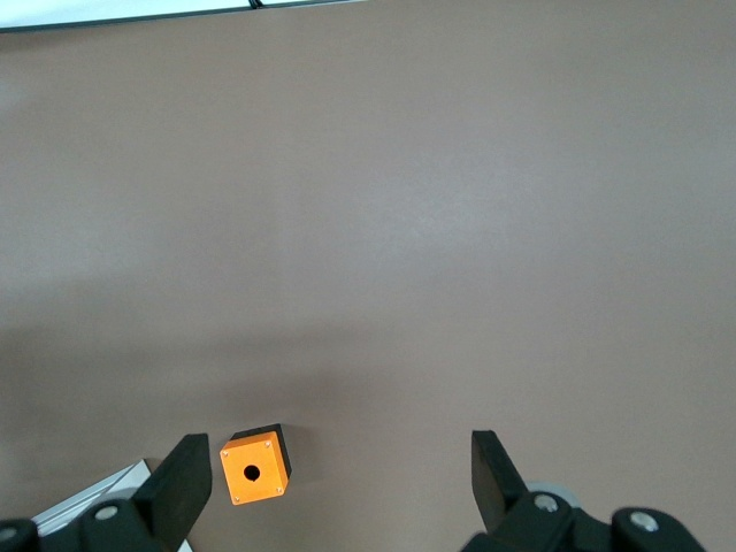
Is it more than 0.4 m from the camera to pixel x=431, y=75? Return a boolean.
True
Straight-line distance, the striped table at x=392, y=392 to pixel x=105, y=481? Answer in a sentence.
I can't answer that: there isn't a striped table in the photo.
Where in the image can you see the brown table?
x=460, y=229
